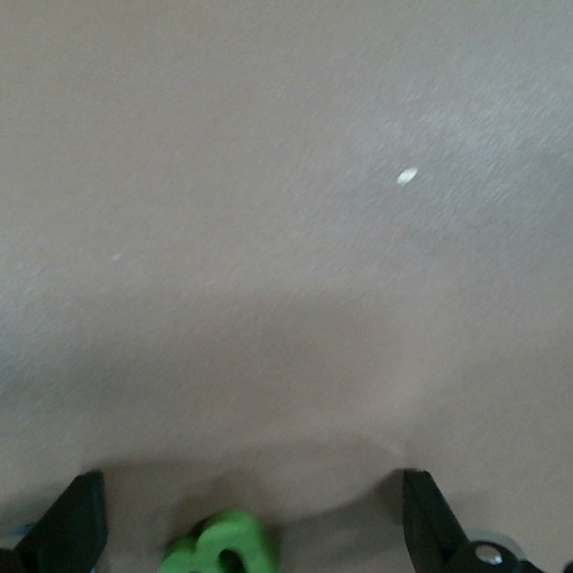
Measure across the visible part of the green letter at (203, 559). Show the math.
Actual span ≈ 3.1 cm
Endpoints: (161, 559), (276, 559)
Span in the image = 276 - 161 = 115 px
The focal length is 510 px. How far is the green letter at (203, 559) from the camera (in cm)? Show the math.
Depth = focal length · actual span / span in the image = 510 · 3.1 / 115 = 13.7 cm
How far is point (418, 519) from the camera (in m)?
0.129
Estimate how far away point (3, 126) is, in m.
0.141
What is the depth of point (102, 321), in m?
0.143
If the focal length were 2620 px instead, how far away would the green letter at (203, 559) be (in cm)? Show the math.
Depth = focal length · actual span / span in the image = 2620 · 3.1 / 115 = 70.6 cm
